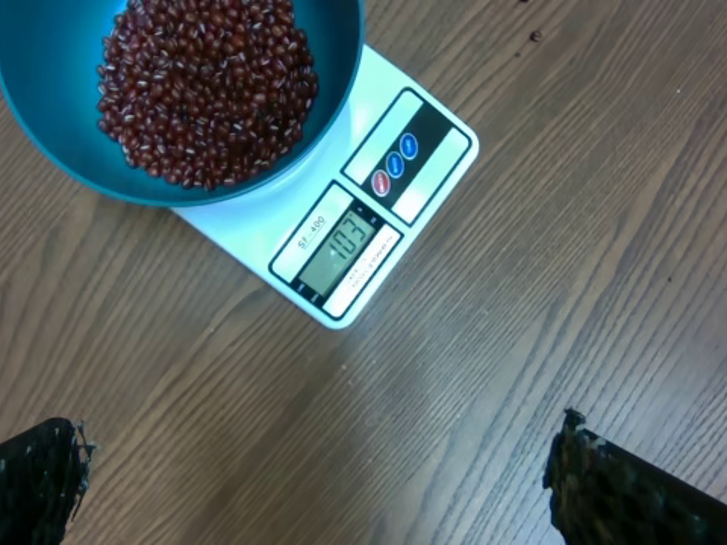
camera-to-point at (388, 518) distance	0.314 m
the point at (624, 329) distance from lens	0.333 m
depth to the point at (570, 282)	0.331 m
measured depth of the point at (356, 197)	0.300 m
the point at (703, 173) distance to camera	0.342 m
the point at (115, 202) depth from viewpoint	0.304 m
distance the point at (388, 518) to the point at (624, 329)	0.196 m
